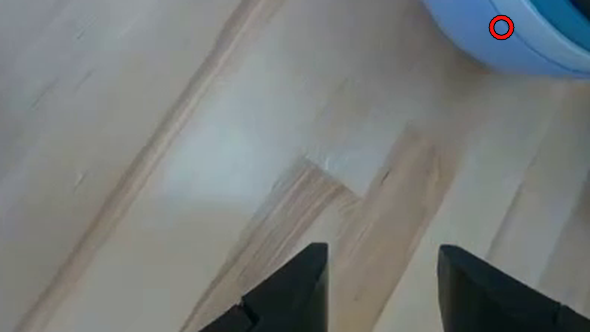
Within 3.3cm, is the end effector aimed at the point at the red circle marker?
No.
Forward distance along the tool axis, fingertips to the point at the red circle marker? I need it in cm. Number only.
11.1
